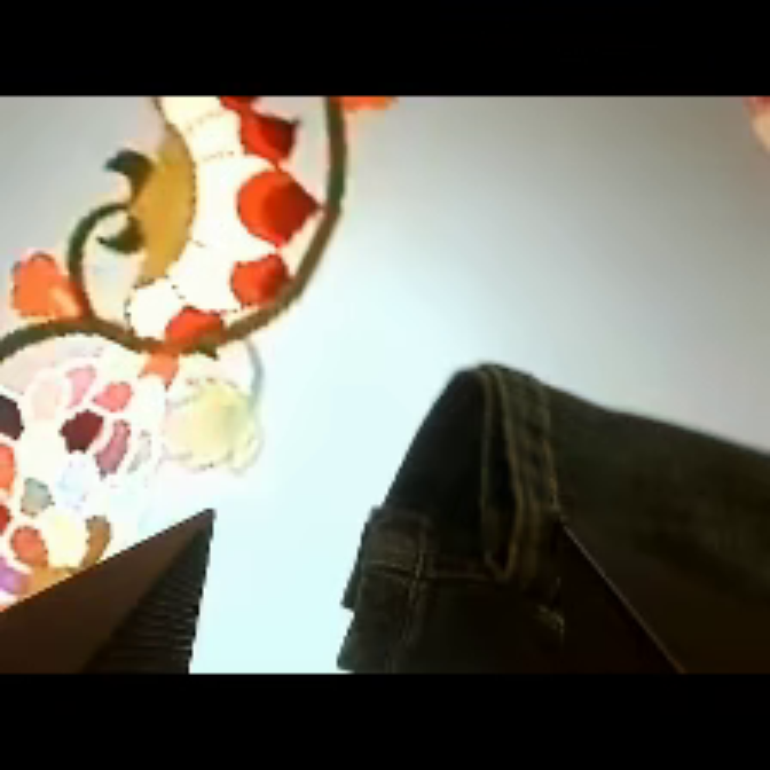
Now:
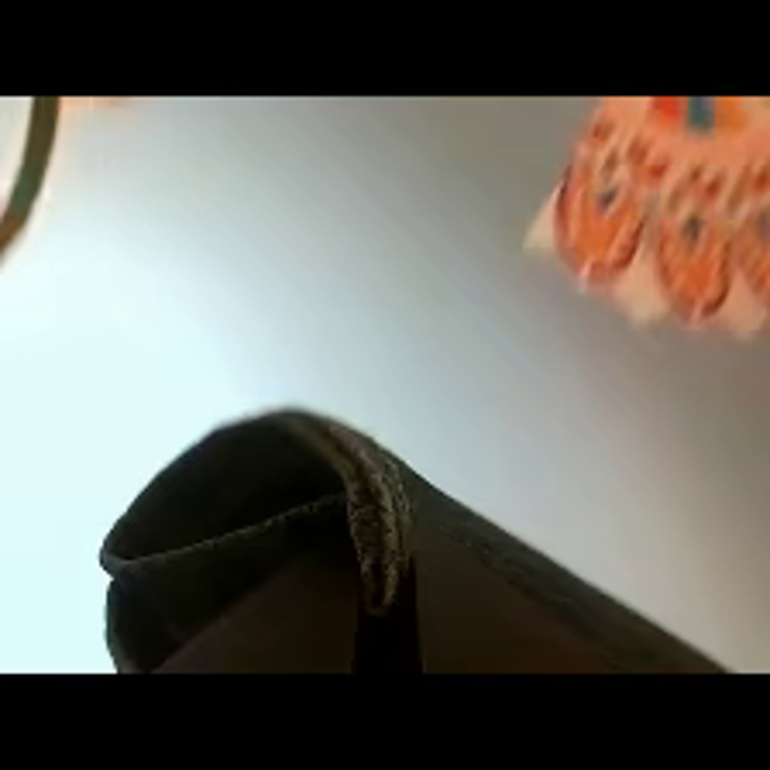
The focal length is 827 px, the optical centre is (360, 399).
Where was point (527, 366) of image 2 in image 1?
out of view
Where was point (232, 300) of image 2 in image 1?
[504, 229]
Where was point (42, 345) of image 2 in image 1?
[369, 289]
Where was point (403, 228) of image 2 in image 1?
[642, 140]
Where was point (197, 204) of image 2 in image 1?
[466, 157]
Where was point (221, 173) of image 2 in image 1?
[481, 128]
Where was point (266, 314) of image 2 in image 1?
[534, 236]
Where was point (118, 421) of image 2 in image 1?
[432, 338]
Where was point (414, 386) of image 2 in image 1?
[670, 275]
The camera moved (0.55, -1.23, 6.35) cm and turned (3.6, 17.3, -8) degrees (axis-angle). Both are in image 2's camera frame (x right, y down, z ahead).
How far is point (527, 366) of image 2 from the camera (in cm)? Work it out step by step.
Match in image 1: out of view, so can't triangulate
Depth by eye ~ 28.1 cm
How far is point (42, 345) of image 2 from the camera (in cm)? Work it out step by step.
Match in image 1: (369, 289)
Lens distortion: small
Without the rotation = (369, 289) rotated by (-3.6, -17.3, 8) degrees = (126, 323)
Shift in x = 126 - 42 = 84 px
Pixels from centre = 126 - 360 = -234 px
Depth = (focal length * move right - pixels from centre * move ahead) / shift = (827 * 0.55 - (-234) * 6.35) / 84 = (454.85 - (-1485.9)) / 84 = 1940.75 / 84 = 23.1 cm
